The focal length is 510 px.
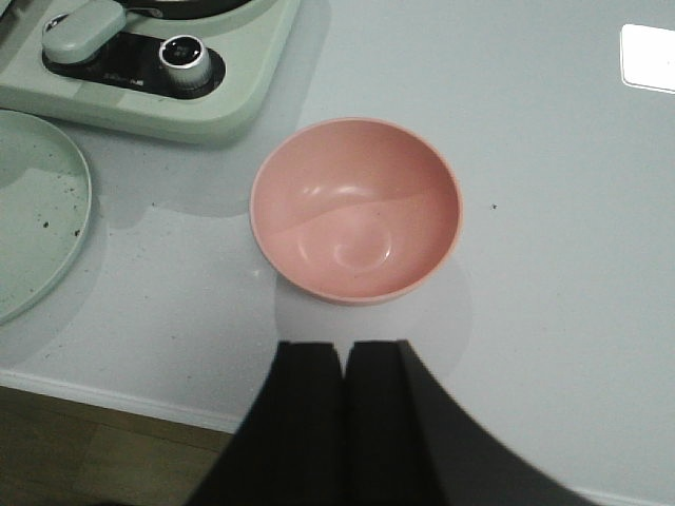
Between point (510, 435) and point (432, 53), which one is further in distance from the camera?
point (432, 53)

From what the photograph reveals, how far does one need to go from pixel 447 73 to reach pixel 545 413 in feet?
0.915

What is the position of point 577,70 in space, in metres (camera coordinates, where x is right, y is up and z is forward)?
(0.200, 0.146, 0.441)

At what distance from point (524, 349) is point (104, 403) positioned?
26.3 centimetres

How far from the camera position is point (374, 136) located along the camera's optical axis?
0.347 meters

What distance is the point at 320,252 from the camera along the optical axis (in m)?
0.347

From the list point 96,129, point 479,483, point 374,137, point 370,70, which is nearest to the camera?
point 479,483

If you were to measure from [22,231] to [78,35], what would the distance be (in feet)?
0.464

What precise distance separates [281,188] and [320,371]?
0.249 m

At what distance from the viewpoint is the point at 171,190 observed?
0.386 meters

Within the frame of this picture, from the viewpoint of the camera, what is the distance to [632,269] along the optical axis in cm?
35.6

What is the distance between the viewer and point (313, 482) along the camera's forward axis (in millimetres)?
70

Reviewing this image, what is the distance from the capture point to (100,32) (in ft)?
1.088

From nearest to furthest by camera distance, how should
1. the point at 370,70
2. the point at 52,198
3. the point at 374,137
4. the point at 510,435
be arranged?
the point at 510,435, the point at 374,137, the point at 52,198, the point at 370,70

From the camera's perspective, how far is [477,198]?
38.3 centimetres

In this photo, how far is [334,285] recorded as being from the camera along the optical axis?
337mm

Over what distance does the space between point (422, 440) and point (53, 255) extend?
1.149 ft

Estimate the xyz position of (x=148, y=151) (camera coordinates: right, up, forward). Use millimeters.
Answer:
(-150, 70, 401)

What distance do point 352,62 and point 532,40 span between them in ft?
0.524

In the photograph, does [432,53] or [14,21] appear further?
[432,53]

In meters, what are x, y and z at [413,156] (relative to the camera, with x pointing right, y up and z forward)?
(0.050, 0.059, 0.355)

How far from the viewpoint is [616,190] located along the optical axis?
38.6 centimetres

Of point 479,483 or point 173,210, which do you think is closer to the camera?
point 479,483
